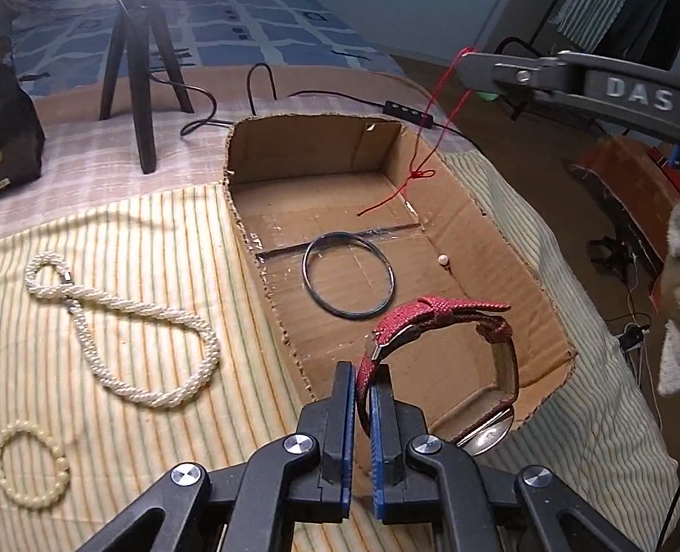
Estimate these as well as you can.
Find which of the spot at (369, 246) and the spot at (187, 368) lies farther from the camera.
the spot at (369, 246)
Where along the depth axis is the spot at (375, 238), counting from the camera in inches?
11.6 in
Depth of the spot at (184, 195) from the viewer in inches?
10.8 in
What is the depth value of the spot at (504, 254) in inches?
9.8 in
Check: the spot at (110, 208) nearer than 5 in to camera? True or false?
false
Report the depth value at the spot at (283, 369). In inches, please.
8.5 in
